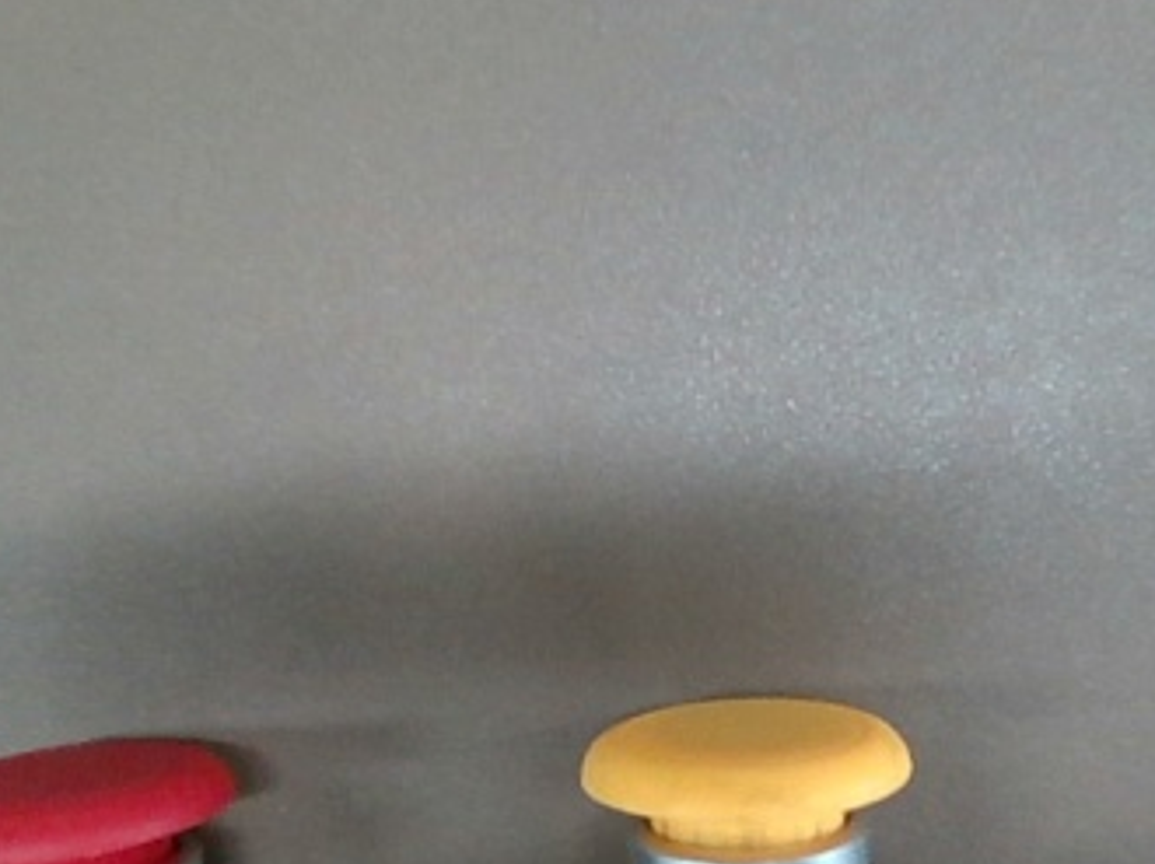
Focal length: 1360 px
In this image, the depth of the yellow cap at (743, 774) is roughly 15.9 cm.
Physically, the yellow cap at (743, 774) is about 3.9 cm in length.
